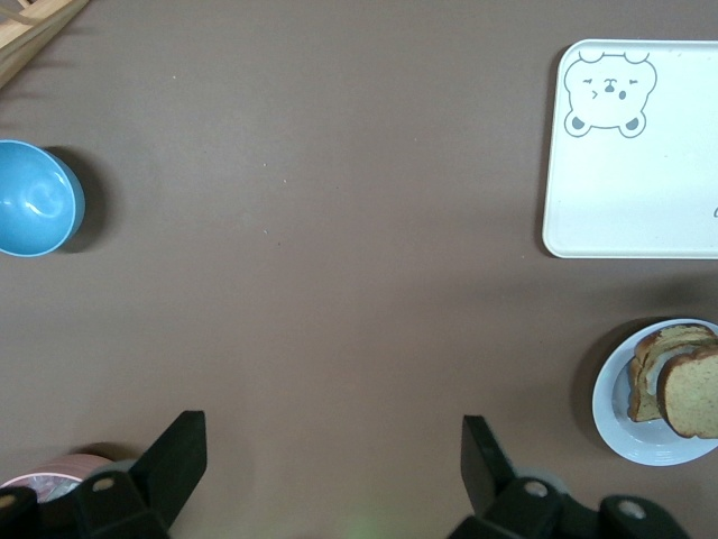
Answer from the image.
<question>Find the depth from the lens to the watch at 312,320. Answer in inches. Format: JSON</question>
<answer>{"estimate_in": null}</answer>
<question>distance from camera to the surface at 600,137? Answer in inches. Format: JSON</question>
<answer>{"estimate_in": 22}</answer>
